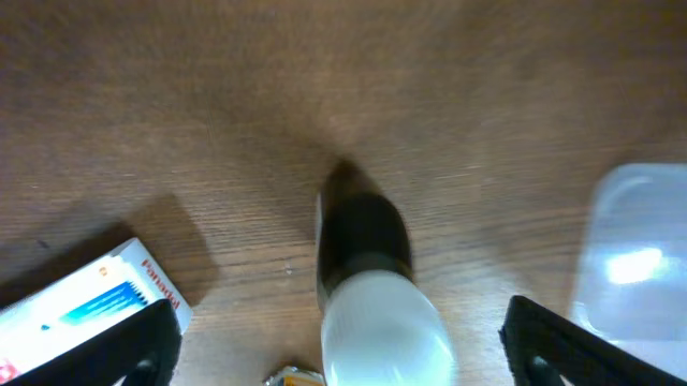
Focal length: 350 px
<question>how far is the hand from the box near (93, 298) at the finger tips
Roughly is fine. Tell me briefly.</question>
<answer>13 centimeters away.</answer>
<question>The white cap left of the gripper? Write 1 for yes and 0 for no.</question>
<answer>0</answer>
